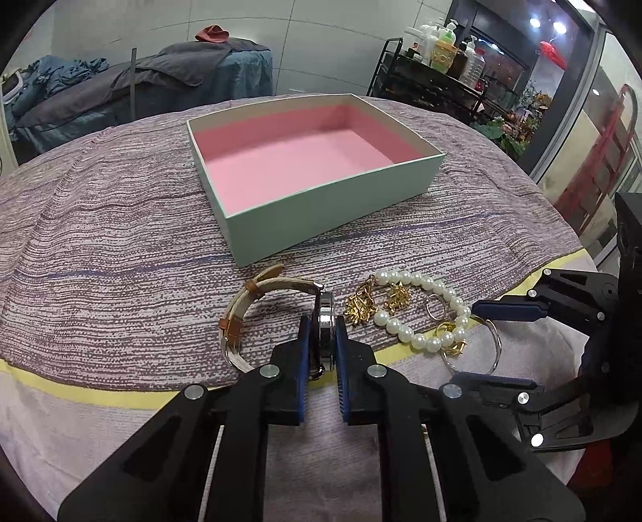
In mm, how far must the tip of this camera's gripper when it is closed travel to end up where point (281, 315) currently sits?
26

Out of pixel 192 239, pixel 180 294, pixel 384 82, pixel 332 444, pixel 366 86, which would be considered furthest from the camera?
pixel 366 86

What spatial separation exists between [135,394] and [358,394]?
12.4 centimetres

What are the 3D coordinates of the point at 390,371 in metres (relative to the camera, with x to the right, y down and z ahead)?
(0.025, 0.040, 0.079)

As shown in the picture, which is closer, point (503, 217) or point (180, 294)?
point (180, 294)

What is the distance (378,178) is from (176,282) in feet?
0.513

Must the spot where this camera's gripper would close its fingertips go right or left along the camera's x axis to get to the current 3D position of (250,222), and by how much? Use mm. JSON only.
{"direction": "left", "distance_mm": 38}

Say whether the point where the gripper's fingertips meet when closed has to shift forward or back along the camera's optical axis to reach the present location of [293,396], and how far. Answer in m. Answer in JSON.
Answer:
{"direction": "back", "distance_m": 0.060}

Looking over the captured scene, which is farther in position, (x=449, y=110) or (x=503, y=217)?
(x=449, y=110)

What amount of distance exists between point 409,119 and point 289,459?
1.542ft

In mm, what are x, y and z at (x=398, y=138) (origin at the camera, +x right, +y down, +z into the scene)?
(82, -128, 230)

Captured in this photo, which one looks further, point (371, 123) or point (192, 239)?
point (371, 123)

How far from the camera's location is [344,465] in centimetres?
9.2

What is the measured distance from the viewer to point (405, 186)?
197mm

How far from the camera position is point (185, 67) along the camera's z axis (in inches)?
18.78

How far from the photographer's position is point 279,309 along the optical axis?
0.144 meters

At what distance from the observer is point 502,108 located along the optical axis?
9.866 feet

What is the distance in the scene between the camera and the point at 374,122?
0.246m

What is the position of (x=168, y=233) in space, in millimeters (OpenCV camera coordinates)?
(-117, -20, 164)

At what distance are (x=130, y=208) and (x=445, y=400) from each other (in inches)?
10.02

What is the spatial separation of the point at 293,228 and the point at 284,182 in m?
0.076

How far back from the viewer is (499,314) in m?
0.139

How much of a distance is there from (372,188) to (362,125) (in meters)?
0.147

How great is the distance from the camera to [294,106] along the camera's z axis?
0.232 meters

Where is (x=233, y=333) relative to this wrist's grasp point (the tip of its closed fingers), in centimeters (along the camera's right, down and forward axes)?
(-4.5, 0.4, -1.1)

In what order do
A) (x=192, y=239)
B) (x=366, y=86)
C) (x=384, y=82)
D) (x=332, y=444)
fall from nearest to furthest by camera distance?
1. (x=332, y=444)
2. (x=192, y=239)
3. (x=384, y=82)
4. (x=366, y=86)

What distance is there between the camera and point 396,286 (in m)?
0.157
